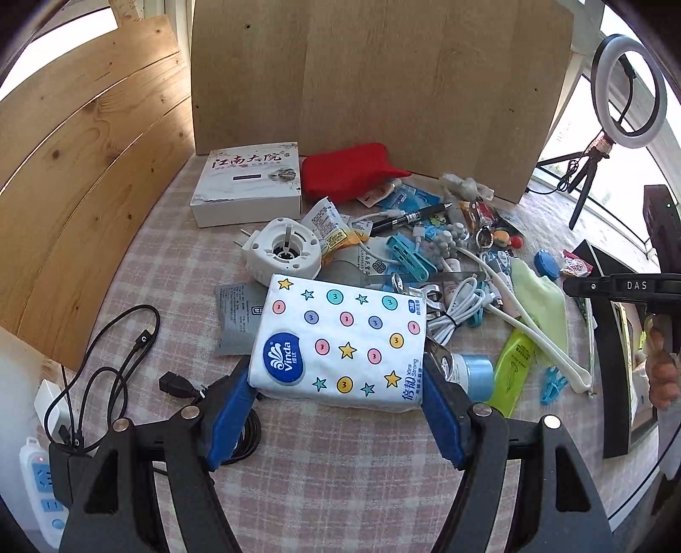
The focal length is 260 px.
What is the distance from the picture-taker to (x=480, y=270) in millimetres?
264

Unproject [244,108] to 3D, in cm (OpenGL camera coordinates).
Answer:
(-12.8, 25.3, -28.7)

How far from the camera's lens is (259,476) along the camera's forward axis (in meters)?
0.154

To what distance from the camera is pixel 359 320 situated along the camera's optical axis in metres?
0.106

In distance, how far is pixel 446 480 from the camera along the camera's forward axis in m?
0.160

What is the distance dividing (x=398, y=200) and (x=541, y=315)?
0.712 feet

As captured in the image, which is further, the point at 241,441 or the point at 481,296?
the point at 481,296

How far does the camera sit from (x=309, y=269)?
202 mm

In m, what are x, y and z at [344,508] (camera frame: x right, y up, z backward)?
(0.006, -0.167, -0.147)

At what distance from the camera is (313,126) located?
310 millimetres

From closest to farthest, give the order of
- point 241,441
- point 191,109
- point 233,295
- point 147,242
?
point 241,441 < point 233,295 < point 147,242 < point 191,109

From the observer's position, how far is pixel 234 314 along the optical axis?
205mm

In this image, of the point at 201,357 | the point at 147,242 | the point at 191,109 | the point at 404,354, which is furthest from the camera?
the point at 191,109

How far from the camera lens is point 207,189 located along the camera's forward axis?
246mm

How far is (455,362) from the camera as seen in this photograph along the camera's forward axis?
0.186 meters

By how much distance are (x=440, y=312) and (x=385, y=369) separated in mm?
134

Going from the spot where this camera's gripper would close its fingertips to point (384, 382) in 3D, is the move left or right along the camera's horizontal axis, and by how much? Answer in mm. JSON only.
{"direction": "right", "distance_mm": 19}

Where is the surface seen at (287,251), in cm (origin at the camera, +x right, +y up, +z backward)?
(-4.2, 3.2, -22.3)

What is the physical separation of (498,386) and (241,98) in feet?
1.505

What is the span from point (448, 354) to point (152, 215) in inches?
14.26

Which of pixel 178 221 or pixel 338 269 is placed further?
pixel 178 221

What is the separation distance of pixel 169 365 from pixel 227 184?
194 mm

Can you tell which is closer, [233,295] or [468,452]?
[468,452]

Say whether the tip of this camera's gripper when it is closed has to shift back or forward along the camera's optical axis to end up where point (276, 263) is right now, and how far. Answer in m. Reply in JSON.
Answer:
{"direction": "forward", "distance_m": 0.062}

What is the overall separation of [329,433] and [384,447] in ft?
0.147

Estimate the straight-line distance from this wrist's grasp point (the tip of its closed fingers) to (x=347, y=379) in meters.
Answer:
0.035

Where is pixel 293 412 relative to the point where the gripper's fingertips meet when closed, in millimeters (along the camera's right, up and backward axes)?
(-33, -61, -53)
